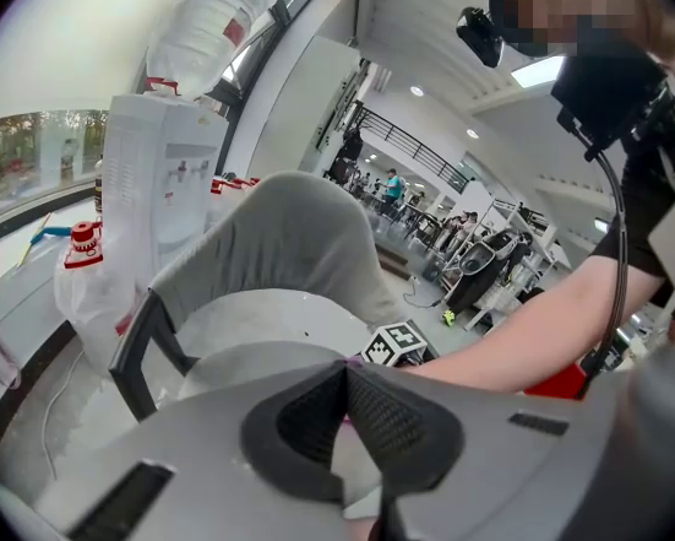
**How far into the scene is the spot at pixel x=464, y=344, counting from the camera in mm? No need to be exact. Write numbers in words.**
one thousand eight hundred sixty-nine millimetres

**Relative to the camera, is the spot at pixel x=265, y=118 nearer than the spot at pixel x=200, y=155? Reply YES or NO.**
NO

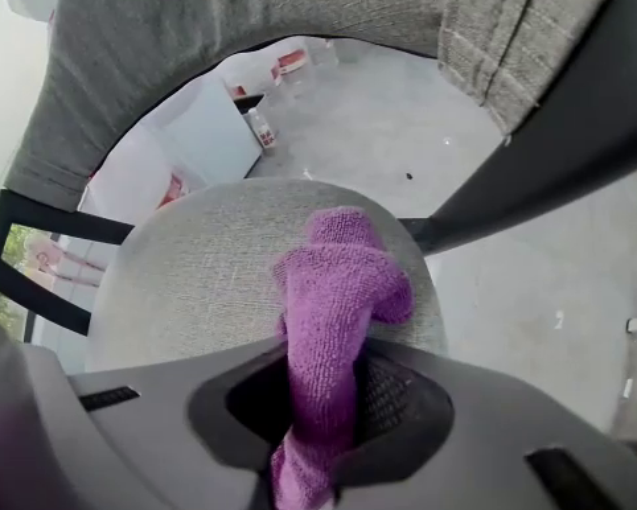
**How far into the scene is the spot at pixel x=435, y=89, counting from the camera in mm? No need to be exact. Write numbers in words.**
seven hundred fifty-three millimetres

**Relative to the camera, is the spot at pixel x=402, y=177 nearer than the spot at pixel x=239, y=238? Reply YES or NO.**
NO

